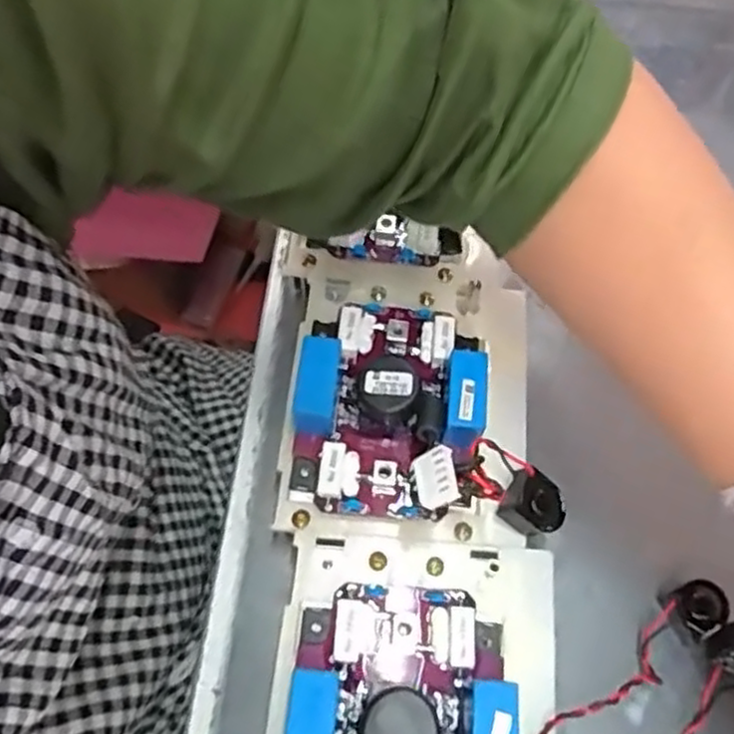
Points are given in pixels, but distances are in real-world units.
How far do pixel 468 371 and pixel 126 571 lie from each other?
0.173m

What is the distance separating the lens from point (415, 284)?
14.43 inches

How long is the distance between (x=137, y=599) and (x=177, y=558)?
0.038m

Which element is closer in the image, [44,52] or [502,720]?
[44,52]

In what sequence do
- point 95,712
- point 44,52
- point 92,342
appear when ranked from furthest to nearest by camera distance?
point 95,712, point 92,342, point 44,52

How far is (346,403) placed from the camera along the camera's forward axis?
33.3 centimetres

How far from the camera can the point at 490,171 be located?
0.236 meters

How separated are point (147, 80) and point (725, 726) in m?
0.338

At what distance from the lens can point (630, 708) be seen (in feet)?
1.051

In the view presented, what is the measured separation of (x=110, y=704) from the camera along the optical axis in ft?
1.013

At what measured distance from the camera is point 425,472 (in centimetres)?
27.8

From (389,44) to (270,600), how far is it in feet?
0.797

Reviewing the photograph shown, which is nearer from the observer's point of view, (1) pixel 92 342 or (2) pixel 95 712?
(1) pixel 92 342

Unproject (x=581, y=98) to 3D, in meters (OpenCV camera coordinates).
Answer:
(0.070, -0.087, 0.228)

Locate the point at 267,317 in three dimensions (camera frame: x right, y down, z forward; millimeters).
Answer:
(-52, -27, 396)

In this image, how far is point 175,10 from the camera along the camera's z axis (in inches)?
7.10

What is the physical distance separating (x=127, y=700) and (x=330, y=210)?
215 millimetres

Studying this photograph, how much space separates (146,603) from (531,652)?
6.67 inches

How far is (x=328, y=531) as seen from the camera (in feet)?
1.051

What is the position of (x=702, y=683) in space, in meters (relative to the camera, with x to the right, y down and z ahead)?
(0.150, 0.140, 0.322)

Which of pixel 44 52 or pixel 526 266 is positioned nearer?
pixel 44 52

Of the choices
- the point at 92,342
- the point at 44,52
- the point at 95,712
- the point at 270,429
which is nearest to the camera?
the point at 44,52

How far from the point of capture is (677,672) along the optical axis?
1.059ft
